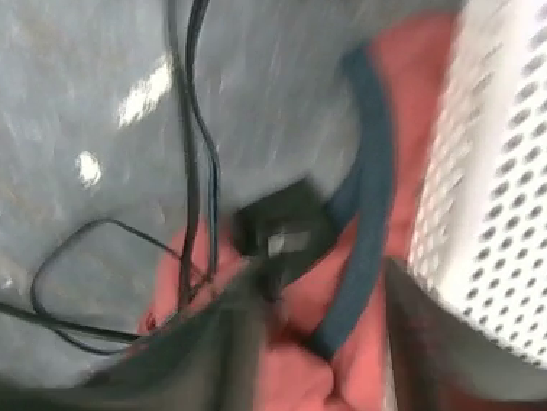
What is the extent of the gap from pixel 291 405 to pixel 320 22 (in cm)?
17.5

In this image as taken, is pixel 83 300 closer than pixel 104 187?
No

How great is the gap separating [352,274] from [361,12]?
0.392 ft

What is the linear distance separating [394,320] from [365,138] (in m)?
0.14

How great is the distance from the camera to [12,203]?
268mm

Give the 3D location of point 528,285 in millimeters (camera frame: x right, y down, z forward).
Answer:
(135, 42, 287)

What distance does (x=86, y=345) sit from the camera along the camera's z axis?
12.03 inches

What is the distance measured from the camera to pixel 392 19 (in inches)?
9.25

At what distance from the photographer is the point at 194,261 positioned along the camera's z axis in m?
0.27

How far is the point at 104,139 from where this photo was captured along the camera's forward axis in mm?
256

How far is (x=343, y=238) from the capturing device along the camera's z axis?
270mm

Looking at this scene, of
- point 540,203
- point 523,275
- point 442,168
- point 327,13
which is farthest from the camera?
point 523,275

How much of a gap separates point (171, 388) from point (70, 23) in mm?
202

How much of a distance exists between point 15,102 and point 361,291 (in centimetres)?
17.4

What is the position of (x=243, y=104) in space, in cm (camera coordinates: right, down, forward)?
(-1.3, -4.4, 25.0)

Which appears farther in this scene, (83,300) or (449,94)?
(83,300)

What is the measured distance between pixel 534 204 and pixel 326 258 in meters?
0.10

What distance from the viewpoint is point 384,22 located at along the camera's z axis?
0.23m

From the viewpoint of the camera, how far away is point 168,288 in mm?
259

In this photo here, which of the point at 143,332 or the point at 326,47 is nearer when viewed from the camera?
the point at 326,47

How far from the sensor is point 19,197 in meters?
0.27

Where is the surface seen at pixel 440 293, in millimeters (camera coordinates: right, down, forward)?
(53, 28, 175)

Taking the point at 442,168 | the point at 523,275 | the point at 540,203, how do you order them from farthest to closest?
the point at 523,275 → the point at 540,203 → the point at 442,168
